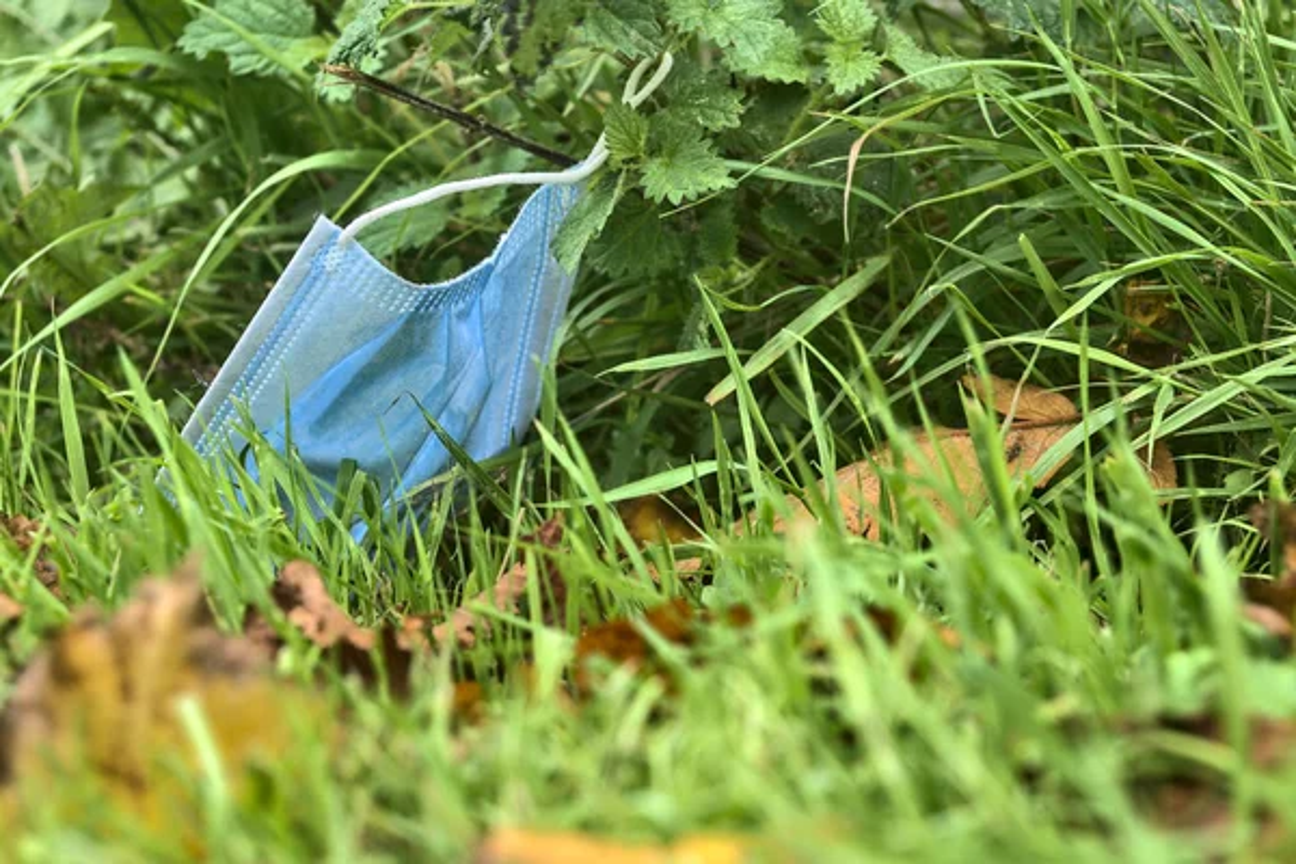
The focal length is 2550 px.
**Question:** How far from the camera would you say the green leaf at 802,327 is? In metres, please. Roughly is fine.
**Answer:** Around 0.82m.

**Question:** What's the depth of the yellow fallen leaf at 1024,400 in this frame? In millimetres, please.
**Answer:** Around 829mm.

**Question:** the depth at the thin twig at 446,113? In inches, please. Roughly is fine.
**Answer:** Estimated at 33in.

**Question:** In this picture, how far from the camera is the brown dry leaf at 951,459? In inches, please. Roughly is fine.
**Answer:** Approximately 33in.

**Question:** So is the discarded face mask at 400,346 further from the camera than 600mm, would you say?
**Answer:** Yes.

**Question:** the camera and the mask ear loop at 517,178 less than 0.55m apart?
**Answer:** No.

